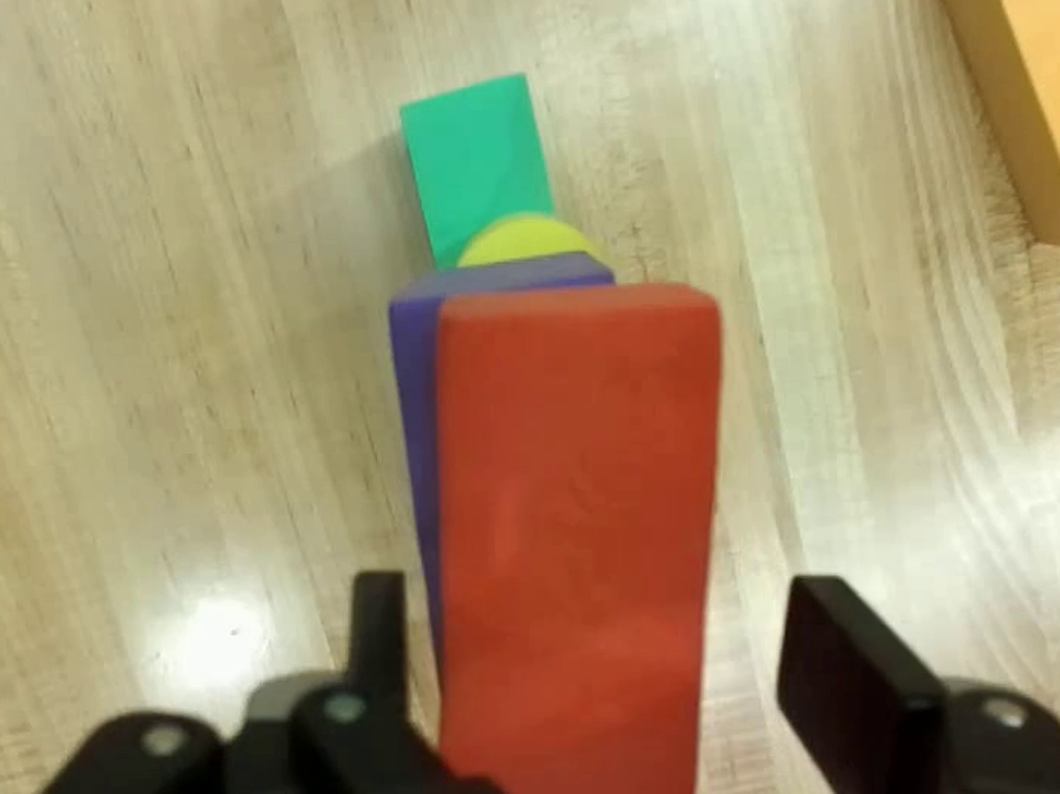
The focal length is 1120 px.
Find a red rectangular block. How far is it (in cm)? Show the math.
Position in the image: (576, 367)
Edge pixels: (442, 563), (707, 563)
Size in pixels = 707 − 442 = 265 px
Physical size ≈ 3.5 cm
Distance = focal length × physical size ÷ size in pixels = 1120 × 3.5 ÷ 265 = 14.8 cm
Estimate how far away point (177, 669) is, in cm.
45.5
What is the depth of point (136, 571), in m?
0.445
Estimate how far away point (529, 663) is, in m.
0.151
